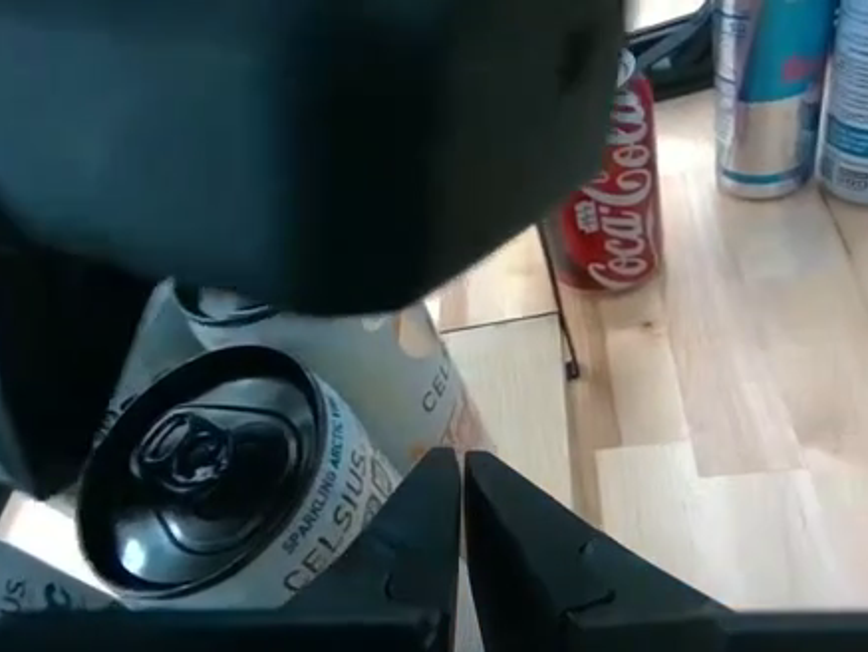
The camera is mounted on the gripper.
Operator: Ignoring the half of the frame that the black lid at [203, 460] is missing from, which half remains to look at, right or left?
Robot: left
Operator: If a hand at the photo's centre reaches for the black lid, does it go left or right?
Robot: left
